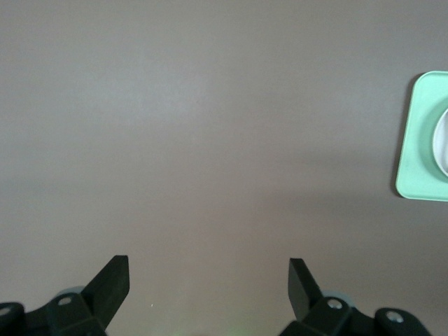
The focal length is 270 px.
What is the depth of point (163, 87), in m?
0.585
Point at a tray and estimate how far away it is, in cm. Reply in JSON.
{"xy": [421, 180], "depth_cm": 58.3}
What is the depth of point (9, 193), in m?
0.644
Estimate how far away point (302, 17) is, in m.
0.547
